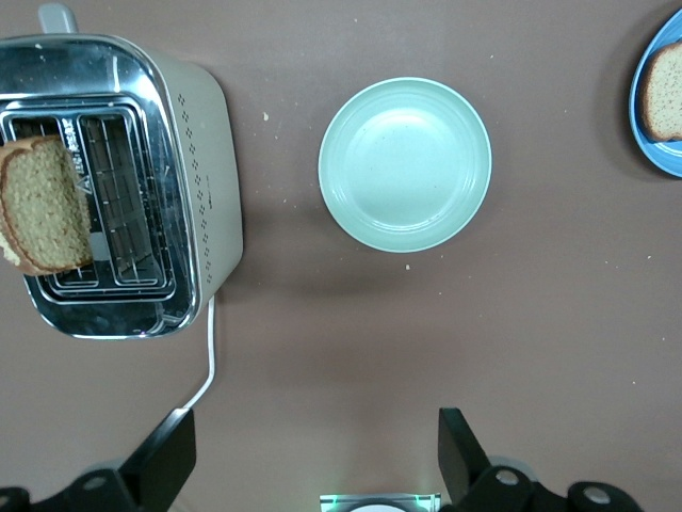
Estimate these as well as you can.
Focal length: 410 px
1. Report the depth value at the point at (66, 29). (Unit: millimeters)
336
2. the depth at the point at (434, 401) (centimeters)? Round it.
60
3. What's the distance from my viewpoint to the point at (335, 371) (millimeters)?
589
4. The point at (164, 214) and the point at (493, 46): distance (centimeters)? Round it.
39
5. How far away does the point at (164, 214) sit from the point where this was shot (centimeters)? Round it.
33
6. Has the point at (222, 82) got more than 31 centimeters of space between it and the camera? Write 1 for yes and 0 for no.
1
